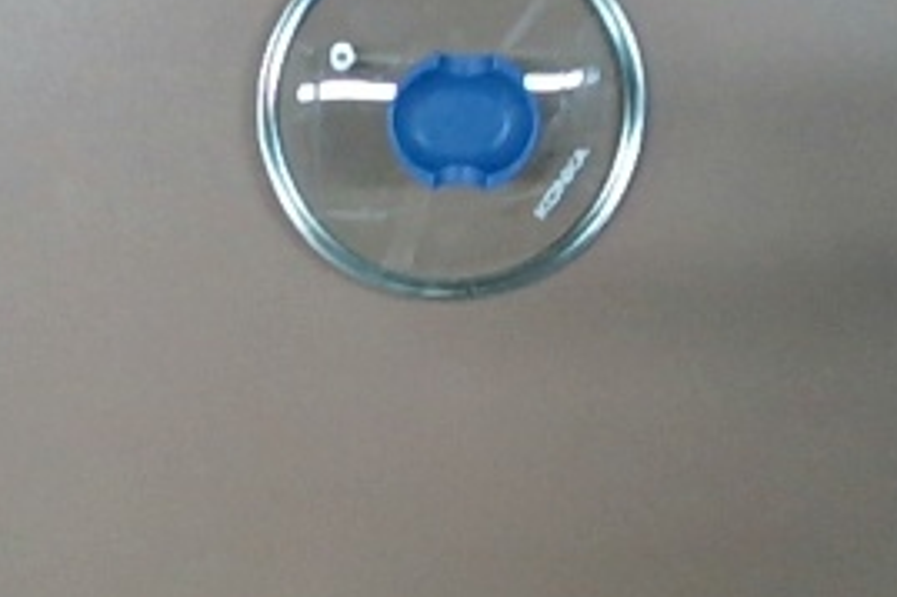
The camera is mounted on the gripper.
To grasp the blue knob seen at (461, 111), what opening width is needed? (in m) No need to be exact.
Roughly 0.06 meters.
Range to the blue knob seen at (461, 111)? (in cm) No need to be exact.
Roughly 53 centimeters.
